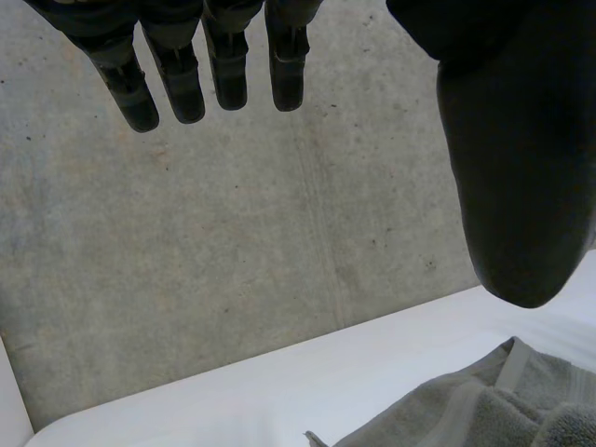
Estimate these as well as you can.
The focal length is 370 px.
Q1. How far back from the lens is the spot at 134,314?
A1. 0.645 meters

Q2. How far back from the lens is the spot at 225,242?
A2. 0.667 meters

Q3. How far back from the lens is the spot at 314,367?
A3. 0.599 meters

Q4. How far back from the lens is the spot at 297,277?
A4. 0.699 meters

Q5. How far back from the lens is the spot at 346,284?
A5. 0.721 meters

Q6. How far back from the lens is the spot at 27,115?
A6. 0.591 meters

